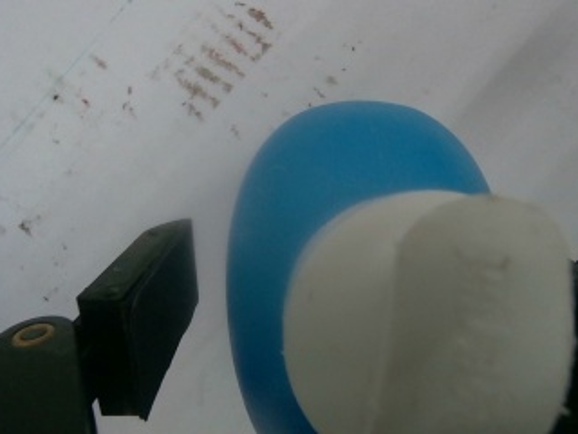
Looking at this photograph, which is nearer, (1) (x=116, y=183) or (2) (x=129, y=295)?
(2) (x=129, y=295)

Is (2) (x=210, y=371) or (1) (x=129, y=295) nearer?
(1) (x=129, y=295)

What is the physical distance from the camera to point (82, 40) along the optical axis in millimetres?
221

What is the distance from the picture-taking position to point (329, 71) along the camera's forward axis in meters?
0.226

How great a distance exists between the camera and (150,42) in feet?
0.731

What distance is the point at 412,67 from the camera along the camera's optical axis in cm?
22.8

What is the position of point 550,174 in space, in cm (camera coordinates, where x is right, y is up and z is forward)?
(15.7, 2.6, 23.3)

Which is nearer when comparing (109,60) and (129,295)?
(129,295)

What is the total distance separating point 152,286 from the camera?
74 mm

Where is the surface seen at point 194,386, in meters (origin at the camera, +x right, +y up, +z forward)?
(-0.056, -0.100, 0.231)

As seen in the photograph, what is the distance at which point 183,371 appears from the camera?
0.756ft

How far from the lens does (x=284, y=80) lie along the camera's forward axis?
0.741ft

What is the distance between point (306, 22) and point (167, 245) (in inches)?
7.34

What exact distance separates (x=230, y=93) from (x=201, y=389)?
17.4 centimetres

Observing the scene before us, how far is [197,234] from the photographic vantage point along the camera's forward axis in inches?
8.97

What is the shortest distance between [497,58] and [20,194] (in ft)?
0.943

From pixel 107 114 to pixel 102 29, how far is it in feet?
0.157
